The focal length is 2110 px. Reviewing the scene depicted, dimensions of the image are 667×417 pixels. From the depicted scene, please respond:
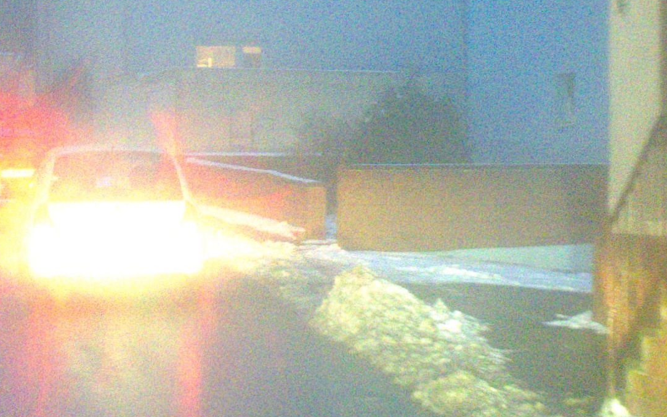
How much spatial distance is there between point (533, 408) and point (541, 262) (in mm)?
14564

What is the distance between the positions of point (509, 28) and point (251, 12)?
32.9ft

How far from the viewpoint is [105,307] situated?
17715 millimetres

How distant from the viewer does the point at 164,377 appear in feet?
58.7

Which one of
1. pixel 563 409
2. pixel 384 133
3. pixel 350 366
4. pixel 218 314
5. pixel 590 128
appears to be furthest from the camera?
pixel 590 128

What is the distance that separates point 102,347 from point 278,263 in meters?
4.96

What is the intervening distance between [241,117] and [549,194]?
14995 mm

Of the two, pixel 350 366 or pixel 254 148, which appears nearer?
pixel 350 366

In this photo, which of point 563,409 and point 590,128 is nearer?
point 563,409

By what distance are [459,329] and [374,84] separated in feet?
84.9

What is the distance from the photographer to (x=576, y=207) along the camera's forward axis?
26.1 m

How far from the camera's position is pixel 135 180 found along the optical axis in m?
17.8

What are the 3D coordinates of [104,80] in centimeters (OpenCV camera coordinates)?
(-528, -293, 4847)

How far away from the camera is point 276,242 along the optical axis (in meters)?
25.7

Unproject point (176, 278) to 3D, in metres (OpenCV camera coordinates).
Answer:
(-1.33, 0.59, 17.84)

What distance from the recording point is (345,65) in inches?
1946

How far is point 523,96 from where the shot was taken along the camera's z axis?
130 feet

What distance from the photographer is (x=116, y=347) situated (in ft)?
58.3

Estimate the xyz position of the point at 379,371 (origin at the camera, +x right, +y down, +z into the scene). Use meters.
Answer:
(0.29, 1.04, 13.60)

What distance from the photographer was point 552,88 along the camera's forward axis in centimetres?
3794

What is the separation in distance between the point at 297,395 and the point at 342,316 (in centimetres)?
395

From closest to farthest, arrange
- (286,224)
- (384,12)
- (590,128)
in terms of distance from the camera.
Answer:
(286,224)
(590,128)
(384,12)

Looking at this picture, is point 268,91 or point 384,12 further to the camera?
point 384,12
